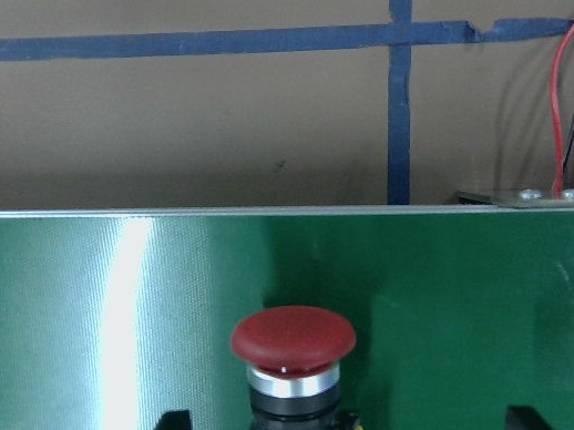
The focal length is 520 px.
[request] Which sits in front relative to the camera, the point at (60,95) or the point at (190,253)?
[reply] The point at (190,253).
[request] Figure out whether the point at (447,30) or the point at (9,337) is nearer the camera.
[reply] The point at (9,337).
[request] Say the depth of the point at (163,9). [metres]
[reply] 0.244 m.
[request] Where along the depth axis is the point at (84,16), counting from the camera (metres)?
[reply] 0.248 m.
[request] What's the distance to the point at (373,116) from the camera position (metres)?
[reply] 0.239 m.
[request] I need the actual distance from the point at (9,337) to the point at (373,116), not the on-screen one. [metres]
[reply] 0.175 m.
[request] dist the point at (190,253) to the point at (60,95) (metres)?
[reply] 0.124 m.
